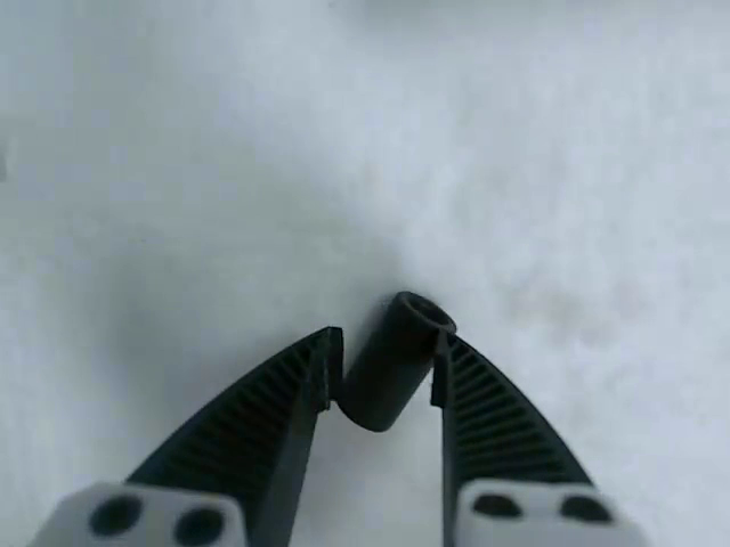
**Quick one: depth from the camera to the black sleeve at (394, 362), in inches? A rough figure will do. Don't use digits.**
five inches

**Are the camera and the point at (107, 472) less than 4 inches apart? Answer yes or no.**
no

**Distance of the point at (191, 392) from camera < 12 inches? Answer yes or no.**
yes

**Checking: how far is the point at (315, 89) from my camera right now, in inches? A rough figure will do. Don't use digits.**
five inches

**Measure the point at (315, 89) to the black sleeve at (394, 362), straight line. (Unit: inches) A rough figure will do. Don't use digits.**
three inches

